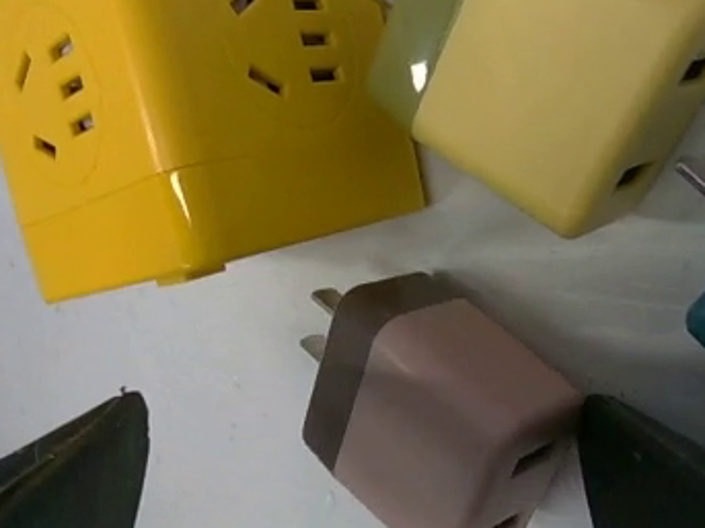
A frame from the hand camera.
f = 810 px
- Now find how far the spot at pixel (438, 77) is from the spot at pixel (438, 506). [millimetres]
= 72
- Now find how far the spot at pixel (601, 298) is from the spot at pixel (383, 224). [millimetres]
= 51
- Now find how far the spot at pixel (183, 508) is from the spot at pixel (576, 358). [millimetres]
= 155
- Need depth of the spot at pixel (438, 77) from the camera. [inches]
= 4.9
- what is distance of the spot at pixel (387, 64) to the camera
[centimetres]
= 13.2
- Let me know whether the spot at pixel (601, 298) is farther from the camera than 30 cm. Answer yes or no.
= no
